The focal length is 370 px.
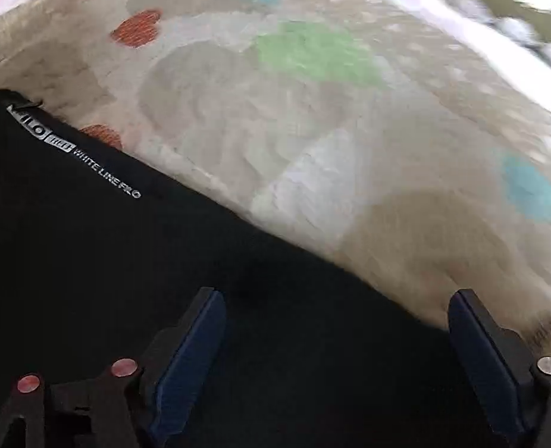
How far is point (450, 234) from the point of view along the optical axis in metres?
0.175

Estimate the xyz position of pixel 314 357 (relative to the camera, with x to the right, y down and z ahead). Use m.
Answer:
(0.014, 0.054, 0.141)

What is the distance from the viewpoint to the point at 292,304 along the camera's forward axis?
0.152 m

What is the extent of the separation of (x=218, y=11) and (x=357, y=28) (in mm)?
115

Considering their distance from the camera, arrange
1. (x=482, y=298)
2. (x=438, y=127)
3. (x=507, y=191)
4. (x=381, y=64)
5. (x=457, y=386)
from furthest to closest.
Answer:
(x=381, y=64) → (x=438, y=127) → (x=507, y=191) → (x=482, y=298) → (x=457, y=386)

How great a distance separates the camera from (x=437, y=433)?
12.2 cm

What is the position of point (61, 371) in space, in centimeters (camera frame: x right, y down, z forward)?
(-9.5, 6.4, 13.0)

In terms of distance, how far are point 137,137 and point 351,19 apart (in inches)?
7.79

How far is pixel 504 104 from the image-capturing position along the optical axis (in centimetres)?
23.0

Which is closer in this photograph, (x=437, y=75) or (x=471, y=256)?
(x=471, y=256)

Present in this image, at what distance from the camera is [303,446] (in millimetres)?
122

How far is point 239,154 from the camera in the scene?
0.197 metres

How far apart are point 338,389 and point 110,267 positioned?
110mm

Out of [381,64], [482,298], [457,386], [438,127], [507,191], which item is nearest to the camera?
[457,386]

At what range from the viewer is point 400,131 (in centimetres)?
20.8

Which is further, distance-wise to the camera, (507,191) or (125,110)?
(125,110)

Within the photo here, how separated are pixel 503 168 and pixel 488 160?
1.2 cm

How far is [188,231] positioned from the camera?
0.167 metres

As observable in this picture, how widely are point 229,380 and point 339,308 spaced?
0.180ft

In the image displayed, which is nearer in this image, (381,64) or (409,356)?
(409,356)

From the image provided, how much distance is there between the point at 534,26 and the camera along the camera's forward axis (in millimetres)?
240

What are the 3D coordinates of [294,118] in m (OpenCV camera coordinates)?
(0.010, -0.062, 0.208)

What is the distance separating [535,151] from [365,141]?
0.132 m
